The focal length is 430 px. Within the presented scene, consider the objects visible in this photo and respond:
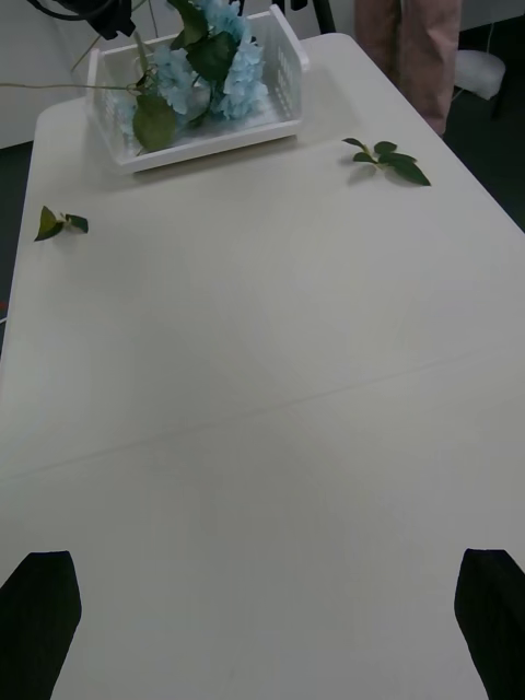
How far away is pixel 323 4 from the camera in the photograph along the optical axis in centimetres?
108.4

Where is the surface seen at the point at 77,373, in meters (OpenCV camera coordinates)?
(-0.229, 0.028, 0.547)

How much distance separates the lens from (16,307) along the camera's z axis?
0.629m

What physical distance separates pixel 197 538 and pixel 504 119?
227.3 cm

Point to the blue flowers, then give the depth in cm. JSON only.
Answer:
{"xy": [209, 66], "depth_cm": 71.7}

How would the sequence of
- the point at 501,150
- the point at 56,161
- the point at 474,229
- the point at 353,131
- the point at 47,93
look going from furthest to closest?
the point at 47,93
the point at 501,150
the point at 56,161
the point at 353,131
the point at 474,229

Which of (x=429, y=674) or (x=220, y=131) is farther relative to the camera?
(x=220, y=131)

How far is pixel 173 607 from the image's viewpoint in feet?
1.269

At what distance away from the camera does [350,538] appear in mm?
397

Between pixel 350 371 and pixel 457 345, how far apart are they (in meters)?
0.128

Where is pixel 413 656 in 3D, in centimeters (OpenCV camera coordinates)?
(12.7, 24.7, 34.3)

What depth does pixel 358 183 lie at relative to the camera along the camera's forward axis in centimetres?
67.6

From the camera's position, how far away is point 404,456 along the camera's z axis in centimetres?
43.2

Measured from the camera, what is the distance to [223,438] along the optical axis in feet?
1.542

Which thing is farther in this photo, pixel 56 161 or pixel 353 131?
pixel 56 161

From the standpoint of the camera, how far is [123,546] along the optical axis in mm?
422

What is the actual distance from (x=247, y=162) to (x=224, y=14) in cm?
24.1

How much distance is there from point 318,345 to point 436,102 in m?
1.531
